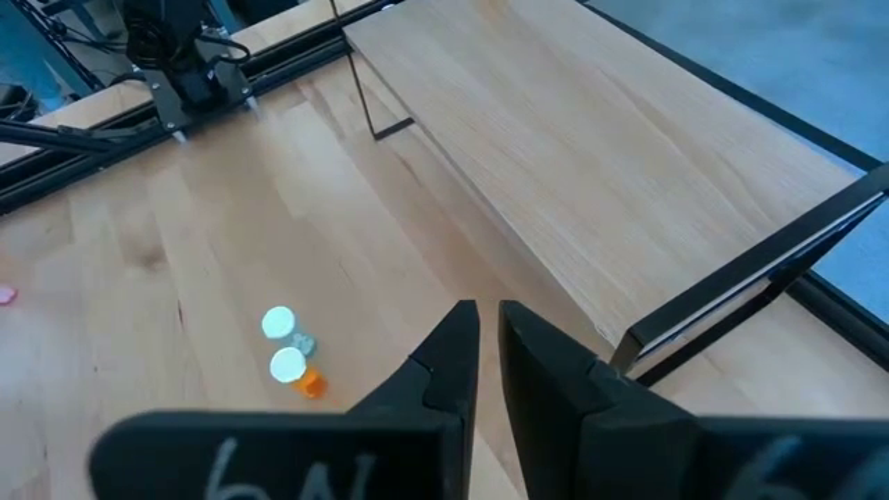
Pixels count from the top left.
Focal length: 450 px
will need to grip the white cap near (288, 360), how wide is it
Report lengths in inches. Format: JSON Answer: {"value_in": 1}
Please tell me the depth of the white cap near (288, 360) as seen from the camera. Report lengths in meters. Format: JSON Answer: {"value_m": 0.35}
